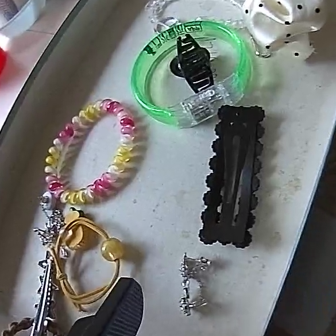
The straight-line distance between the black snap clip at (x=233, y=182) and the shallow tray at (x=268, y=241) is 4 cm.
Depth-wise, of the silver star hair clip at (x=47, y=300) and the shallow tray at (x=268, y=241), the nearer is the shallow tray.
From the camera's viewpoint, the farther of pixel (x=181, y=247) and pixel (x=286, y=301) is pixel (x=181, y=247).
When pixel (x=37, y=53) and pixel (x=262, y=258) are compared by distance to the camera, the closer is pixel (x=262, y=258).
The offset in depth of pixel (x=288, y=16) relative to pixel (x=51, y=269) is -6 cm.
